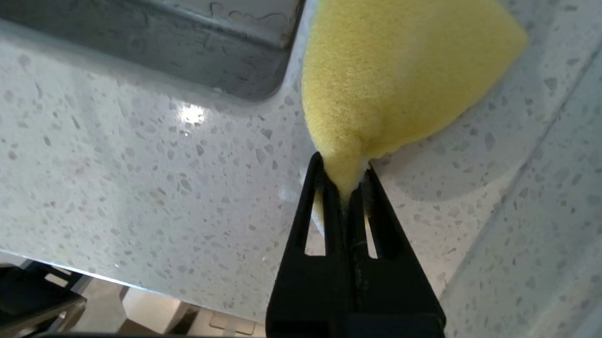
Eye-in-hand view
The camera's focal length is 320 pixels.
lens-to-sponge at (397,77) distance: 10.3cm
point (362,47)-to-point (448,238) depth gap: 4.4cm
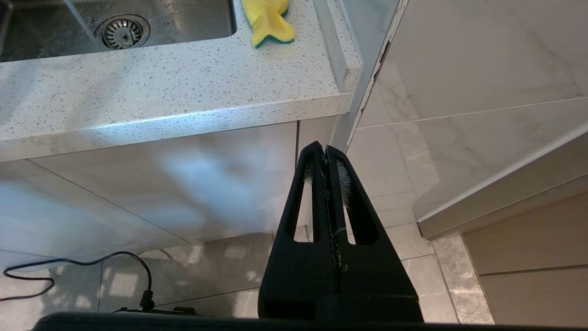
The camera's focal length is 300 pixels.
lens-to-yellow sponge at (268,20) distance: 33.5cm
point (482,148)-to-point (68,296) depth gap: 51.6cm
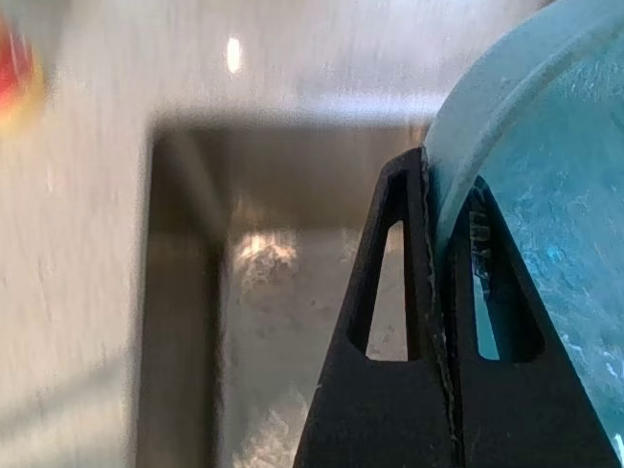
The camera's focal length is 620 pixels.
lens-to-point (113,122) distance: 34.0cm
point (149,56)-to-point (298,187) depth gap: 10.5cm
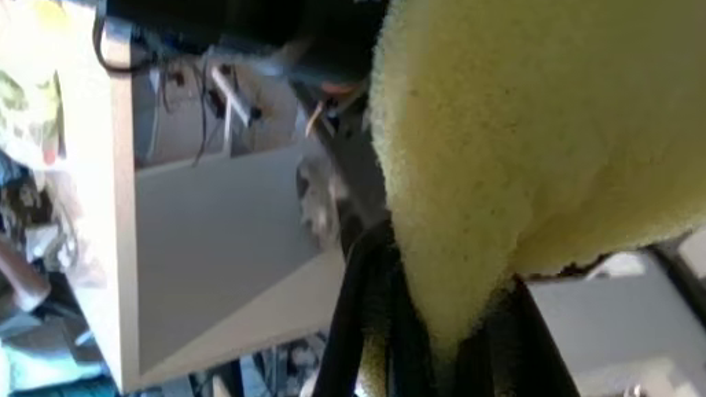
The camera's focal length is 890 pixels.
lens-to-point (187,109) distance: 366.4cm
